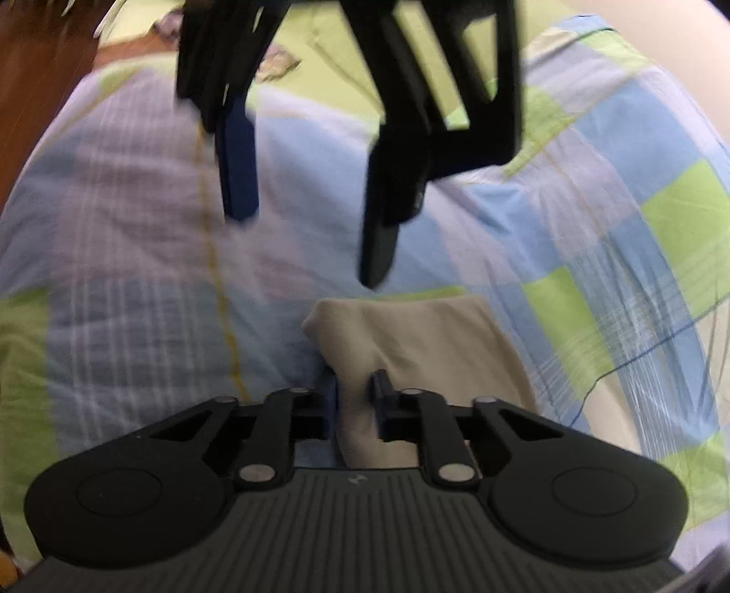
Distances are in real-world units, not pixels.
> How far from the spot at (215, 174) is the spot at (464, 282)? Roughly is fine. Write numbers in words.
eight inches
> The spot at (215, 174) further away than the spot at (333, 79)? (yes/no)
no
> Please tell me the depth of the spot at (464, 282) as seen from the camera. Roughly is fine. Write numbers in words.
eleven inches
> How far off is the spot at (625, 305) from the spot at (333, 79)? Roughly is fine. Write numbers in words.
twenty-five inches
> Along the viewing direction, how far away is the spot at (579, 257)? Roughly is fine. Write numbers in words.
sixteen inches
